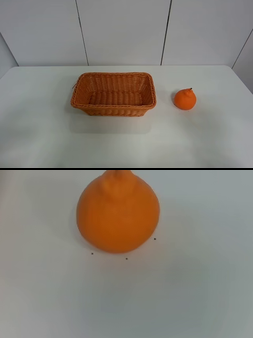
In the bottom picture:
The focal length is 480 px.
(1) How wide is the orange at (118,210), for grasping purposes? Report lengths in centimetres. Round it.
Solution: roughly 8 cm
(2) Estimate the distance from the camera to the orange at (118,210). Report lengths in centimetres. Round it.
Solution: roughly 45 cm
